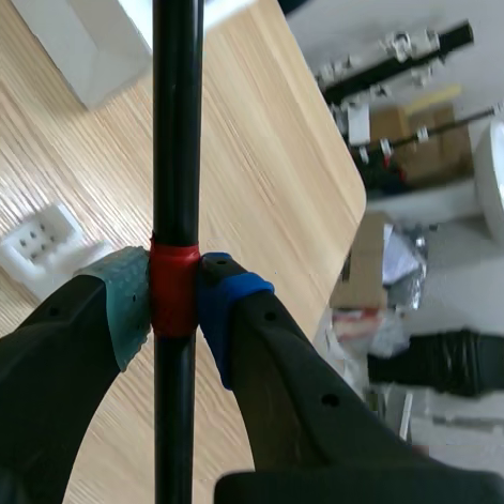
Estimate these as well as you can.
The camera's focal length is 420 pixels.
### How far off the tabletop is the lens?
257 millimeters.

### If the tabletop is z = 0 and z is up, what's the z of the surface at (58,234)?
22 millimeters.

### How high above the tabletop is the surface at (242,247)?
0 millimeters.

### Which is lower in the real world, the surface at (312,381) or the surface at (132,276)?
The surface at (132,276).

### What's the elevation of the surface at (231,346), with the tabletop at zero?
192 millimeters.

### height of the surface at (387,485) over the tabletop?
238 millimeters.

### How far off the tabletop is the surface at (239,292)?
197 millimeters.

